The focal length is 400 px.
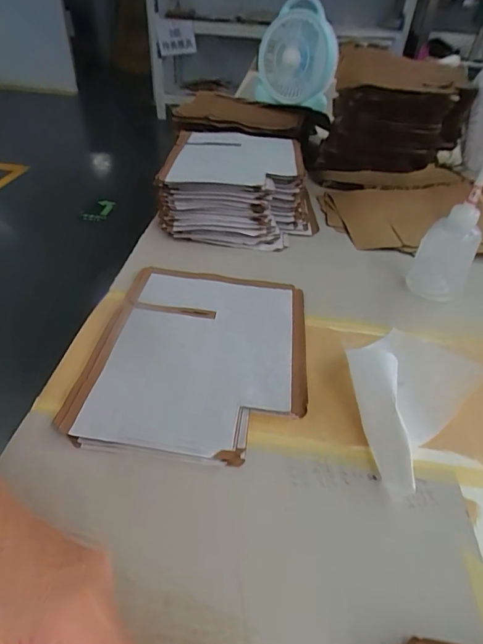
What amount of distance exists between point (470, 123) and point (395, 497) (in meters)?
0.713

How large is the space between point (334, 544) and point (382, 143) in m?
0.632

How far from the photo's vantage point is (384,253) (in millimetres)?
600

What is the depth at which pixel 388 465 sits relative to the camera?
0.326 m

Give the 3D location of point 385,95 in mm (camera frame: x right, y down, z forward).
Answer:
(225, -355, 629)

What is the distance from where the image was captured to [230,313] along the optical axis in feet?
1.496

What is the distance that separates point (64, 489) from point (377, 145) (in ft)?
2.212

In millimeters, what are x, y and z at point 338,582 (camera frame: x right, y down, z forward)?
(65, 175, 269)

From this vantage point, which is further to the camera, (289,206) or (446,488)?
(289,206)

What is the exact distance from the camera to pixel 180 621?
24.5 cm

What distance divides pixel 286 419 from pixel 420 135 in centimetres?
59.3

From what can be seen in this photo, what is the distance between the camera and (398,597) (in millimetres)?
262

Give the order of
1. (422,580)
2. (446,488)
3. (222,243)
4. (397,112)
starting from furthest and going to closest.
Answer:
(397,112) > (222,243) > (446,488) > (422,580)

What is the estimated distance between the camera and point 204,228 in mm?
568

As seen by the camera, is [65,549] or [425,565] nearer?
[65,549]

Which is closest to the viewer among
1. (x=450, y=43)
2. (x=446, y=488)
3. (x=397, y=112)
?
(x=446, y=488)

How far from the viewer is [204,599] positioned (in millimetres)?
255

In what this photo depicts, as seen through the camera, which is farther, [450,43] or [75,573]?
[450,43]

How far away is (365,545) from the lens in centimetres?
28.7

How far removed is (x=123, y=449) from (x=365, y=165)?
0.623 metres

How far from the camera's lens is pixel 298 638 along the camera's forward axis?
0.801ft

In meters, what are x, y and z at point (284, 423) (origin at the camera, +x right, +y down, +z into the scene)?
(0.039, 0.091, 0.360)

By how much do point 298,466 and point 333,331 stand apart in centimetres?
18.1
